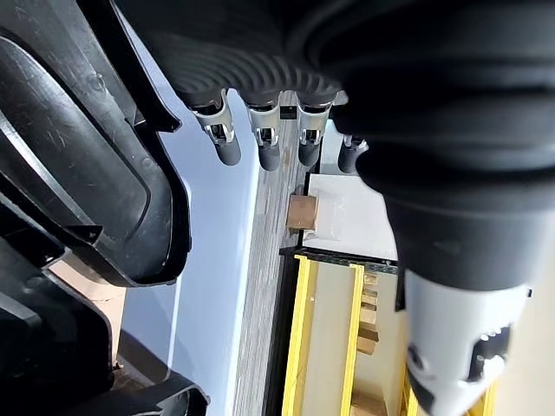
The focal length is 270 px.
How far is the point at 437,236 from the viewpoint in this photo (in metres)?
0.06

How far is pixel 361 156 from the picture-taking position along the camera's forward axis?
6.9 cm

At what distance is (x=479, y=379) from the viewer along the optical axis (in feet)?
0.21

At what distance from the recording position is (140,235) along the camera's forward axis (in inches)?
11.57

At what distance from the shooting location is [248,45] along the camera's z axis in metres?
0.07

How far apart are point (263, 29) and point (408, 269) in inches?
2.56

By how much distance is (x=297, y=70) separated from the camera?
7.7cm

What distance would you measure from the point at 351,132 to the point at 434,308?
0.05 metres

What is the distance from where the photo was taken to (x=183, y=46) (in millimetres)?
74

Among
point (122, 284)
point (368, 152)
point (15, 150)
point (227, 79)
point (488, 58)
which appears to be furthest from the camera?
point (122, 284)

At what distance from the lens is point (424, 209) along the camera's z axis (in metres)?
0.06

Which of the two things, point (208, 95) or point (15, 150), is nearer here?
point (208, 95)

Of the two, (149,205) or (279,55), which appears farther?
(149,205)

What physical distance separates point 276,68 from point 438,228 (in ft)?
0.20

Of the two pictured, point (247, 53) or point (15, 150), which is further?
point (15, 150)

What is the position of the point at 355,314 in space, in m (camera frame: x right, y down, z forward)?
(0.334, 0.421, 1.255)

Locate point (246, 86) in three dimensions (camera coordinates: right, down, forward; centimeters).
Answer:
(-1.2, -4.5, 9.0)

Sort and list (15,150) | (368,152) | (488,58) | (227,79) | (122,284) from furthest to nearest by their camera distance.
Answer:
(122,284), (15,150), (227,79), (368,152), (488,58)

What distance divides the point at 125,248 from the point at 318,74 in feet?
0.91

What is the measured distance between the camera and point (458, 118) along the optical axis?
44 millimetres

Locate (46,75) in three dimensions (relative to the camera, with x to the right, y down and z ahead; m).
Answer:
(-0.178, -0.111, 0.204)

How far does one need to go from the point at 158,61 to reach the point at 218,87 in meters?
0.02

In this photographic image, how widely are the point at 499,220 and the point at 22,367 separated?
30.2 centimetres
